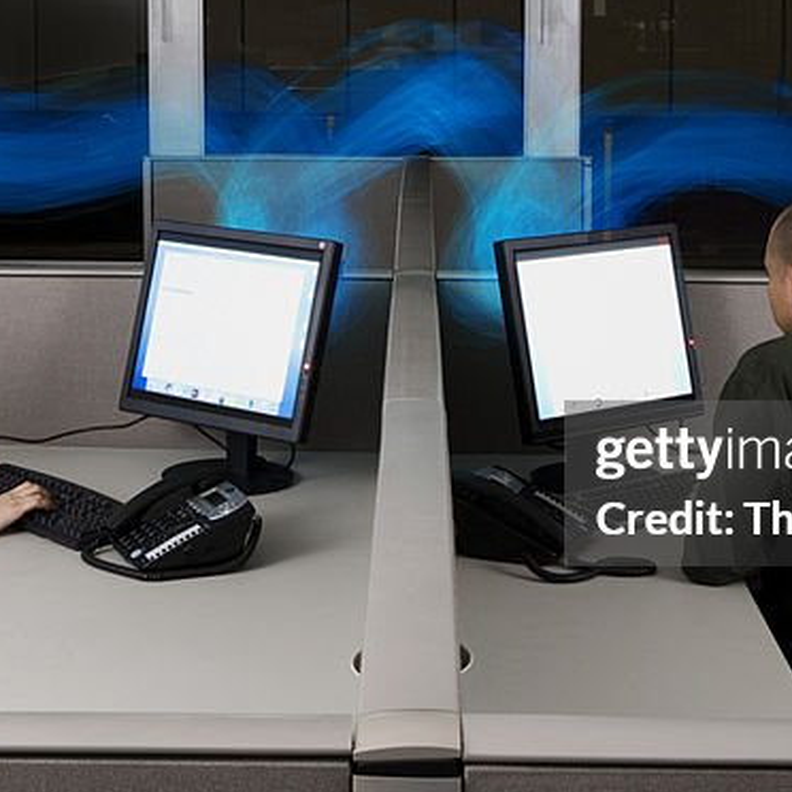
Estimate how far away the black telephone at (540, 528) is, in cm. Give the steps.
Opposite edges: (452, 502), (657, 568)
Actual size parallel to the image plane ≈ 28.2 cm
Apparent size = √((657 - 452)² + (568 - 502)²) = 215 px
Focal length ≈ 1900 px
Depth = focal length · actual size / apparent size = 1900 · 28.2 / 215 = 249.2 cm
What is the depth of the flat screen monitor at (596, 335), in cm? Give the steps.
Opposite edges: (524, 237), (556, 445)
Actual size parallel to the image plane ≈ 30.6 cm
Apparent size = √((556 - 524)² + (445 - 237)²) = 210 px
Depth = focal length · actual size / apparent size = 1900 · 30.6 / 210 = 276.9 cm
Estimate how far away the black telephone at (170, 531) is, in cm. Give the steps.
Opposite edges: (80, 551), (261, 524)
Actual size parallel to the image plane ≈ 22.9 cm
Apparent size = √((261 - 80)² + (551 - 524)²) = 183 px
Depth = focal length · actual size / apparent size = 1900 · 22.9 / 183 = 237.8 cm
